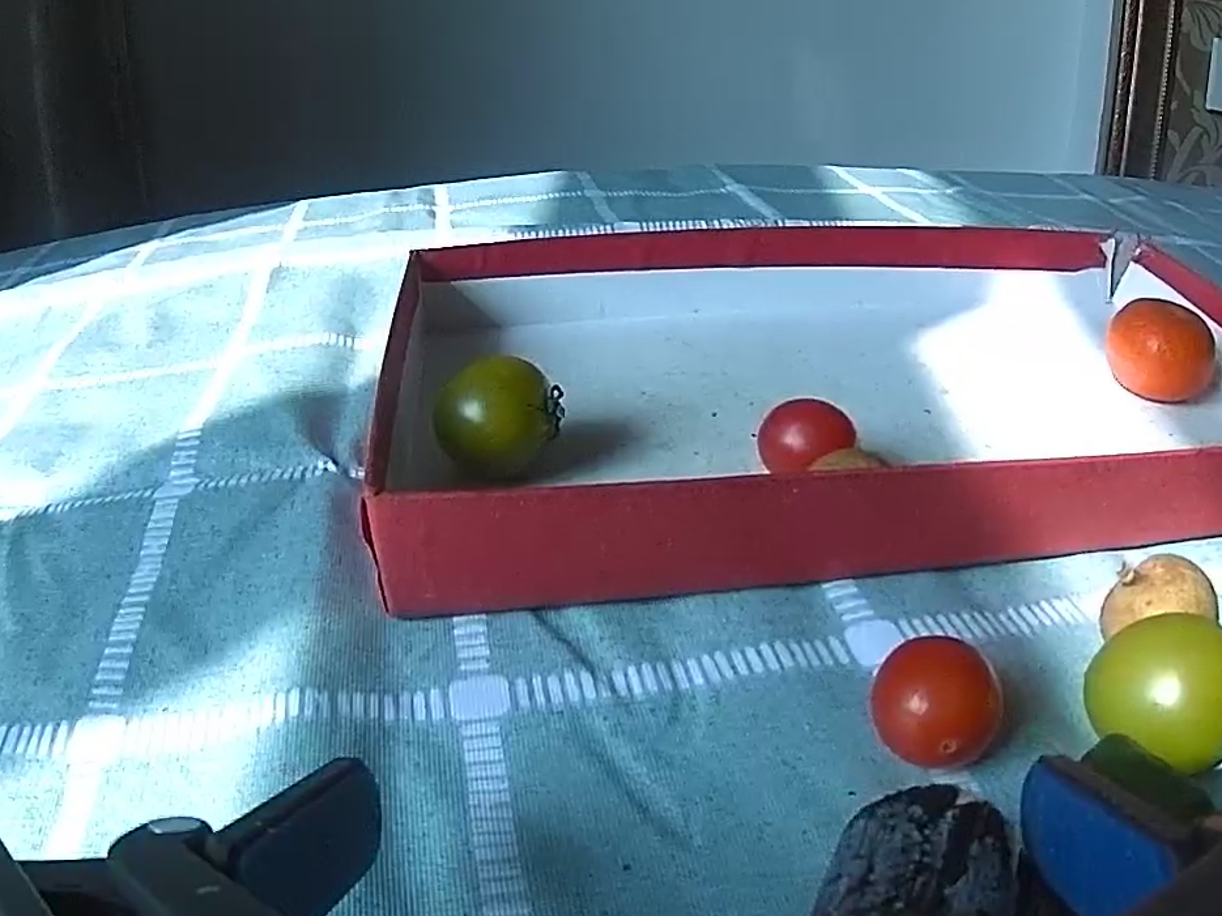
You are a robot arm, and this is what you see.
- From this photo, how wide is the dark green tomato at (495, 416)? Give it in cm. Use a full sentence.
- From the image, the width of the dark green tomato at (495, 416) is estimated at 3.3 centimeters.
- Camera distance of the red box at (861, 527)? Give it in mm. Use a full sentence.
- The red box at (861, 527) lies at roughly 230 millimeters from the camera.
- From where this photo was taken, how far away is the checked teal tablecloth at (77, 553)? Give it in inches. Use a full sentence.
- Looking through the camera, the checked teal tablecloth at (77, 553) is about 9.2 inches away.
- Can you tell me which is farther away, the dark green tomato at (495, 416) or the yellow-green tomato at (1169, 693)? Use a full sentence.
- Between the dark green tomato at (495, 416) and the yellow-green tomato at (1169, 693), the object deeper in the scene is the dark green tomato.
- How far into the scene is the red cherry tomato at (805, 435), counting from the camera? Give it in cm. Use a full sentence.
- The camera sees the red cherry tomato at (805, 435) at a depth of 26.0 centimeters.
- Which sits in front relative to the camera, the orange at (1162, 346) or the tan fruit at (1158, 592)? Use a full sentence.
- The nearer to the camera, of the orange at (1162, 346) and the tan fruit at (1158, 592), is the tan fruit.
